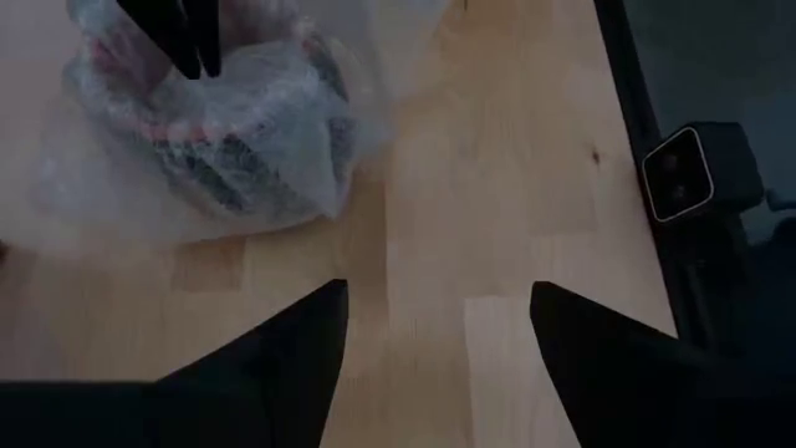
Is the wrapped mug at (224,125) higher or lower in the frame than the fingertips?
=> The wrapped mug at (224,125) is higher in the frame.
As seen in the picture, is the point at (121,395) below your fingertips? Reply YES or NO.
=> YES.
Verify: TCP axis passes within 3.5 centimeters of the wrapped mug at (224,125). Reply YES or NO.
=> NO
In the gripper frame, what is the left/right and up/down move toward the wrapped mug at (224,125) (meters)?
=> It's 0.077 meters to the left and 0.040 meters up in the gripper's frame.
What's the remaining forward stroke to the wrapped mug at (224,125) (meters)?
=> Estimated 0.058 meters.
